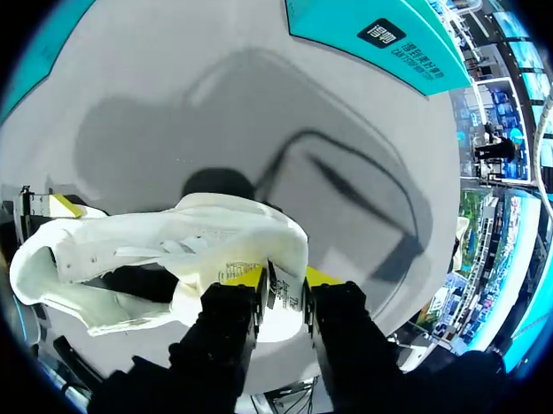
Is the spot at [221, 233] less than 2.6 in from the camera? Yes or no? No
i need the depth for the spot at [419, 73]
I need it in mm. It's 201 mm away.
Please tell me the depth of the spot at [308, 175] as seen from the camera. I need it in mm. 205 mm, roughly.
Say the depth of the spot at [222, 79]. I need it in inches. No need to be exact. 6 in.
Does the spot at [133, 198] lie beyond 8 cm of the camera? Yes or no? Yes
